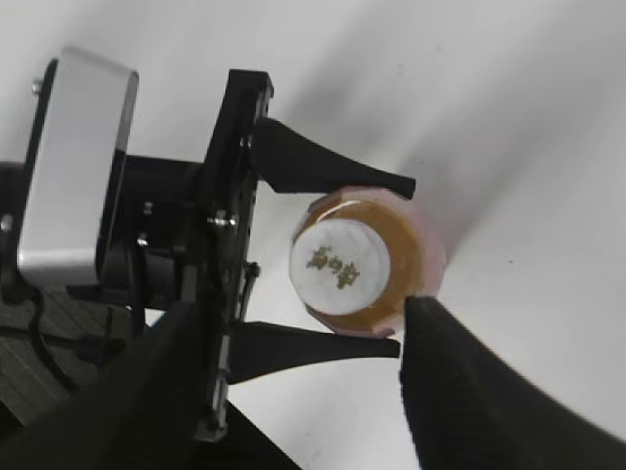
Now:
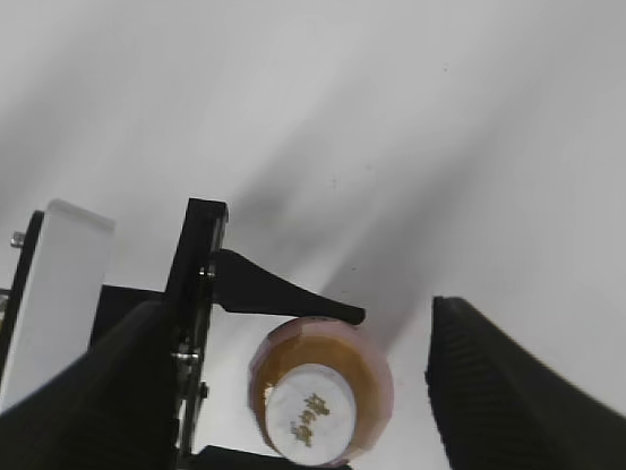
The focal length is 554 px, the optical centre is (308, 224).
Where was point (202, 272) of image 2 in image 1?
[241, 143]
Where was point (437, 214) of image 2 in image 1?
[516, 97]
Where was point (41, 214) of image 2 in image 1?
[56, 61]
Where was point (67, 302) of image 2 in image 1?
[84, 147]
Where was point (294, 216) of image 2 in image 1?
[357, 110]
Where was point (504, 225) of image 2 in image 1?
[595, 105]
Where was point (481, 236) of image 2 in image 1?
[567, 119]
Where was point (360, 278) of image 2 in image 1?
[428, 171]
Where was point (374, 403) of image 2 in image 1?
[418, 268]
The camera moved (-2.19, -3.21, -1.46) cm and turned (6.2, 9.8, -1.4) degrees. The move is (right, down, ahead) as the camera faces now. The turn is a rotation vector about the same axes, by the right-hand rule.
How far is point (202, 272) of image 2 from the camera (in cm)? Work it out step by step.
In image 1: (241, 143)
Lens distortion: small
Without the rotation = (241, 143) rotated by (-6.2, -9.8, 1.4) degrees = (144, 199)
Shift in y = 199 - 272 = -73 px
Pixels from centre = 199 - 224 = -25 px
Depth = (focal length × move down - pixels from centre × move ahead) / shift = (554 × (-3.21) - (-25) × (-1.46)) / (-73) = (-1778.34 - 36.5) / (-73) = -1814.84 / (-73) = 24.9 cm
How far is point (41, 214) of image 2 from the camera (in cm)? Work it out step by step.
In image 1: (56, 61)
Lens distortion: small
Without the rotation = (56, 61) rotated by (-6.2, -9.8, 1.4) degrees = (-56, 104)
Shift in y = 104 - 214 = -110 px
Pixels from centre = 104 - 224 = -120 px
Depth = (focal length × move down - pixels from centre × move ahead) / shift = (554 × (-3.21) - (-120) × (-1.46)) / (-110) = (-1778.34 - 175.2) / (-110) = -1953.54 / (-110) = 17.8 cm
